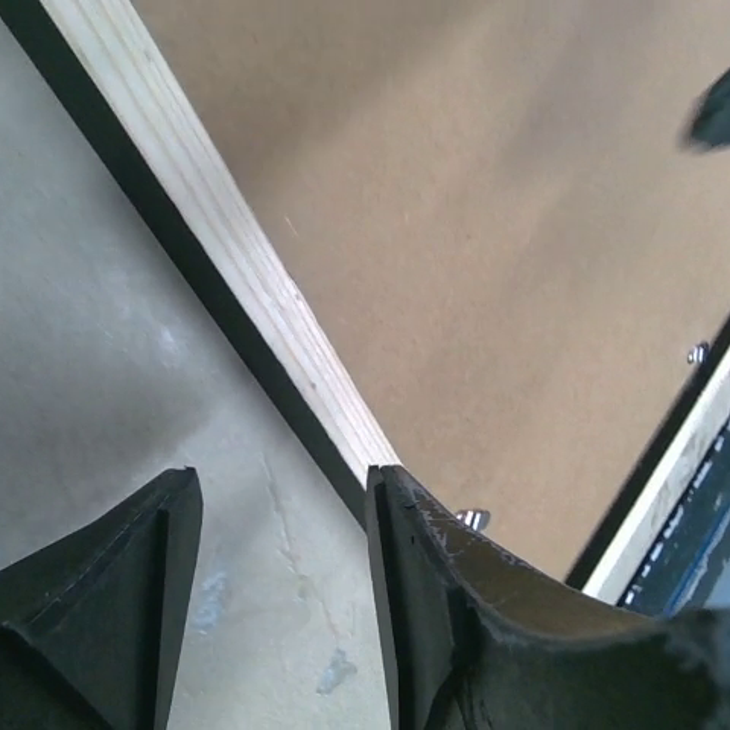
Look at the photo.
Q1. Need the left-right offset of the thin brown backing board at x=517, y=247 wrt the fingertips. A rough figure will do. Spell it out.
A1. Right eight centimetres

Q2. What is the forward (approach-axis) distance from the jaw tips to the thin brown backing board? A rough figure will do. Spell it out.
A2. Eleven centimetres

